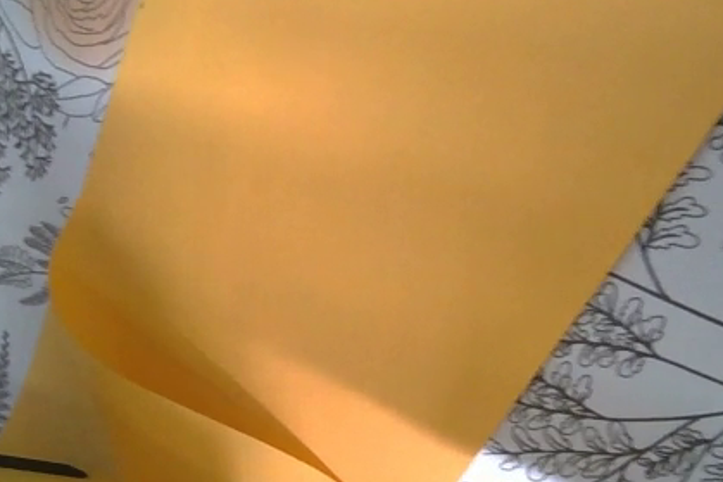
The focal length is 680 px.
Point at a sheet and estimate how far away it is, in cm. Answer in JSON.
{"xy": [401, 154], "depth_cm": 10.7}
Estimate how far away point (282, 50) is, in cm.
11.3
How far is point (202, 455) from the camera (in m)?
0.138
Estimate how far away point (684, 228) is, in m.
0.091
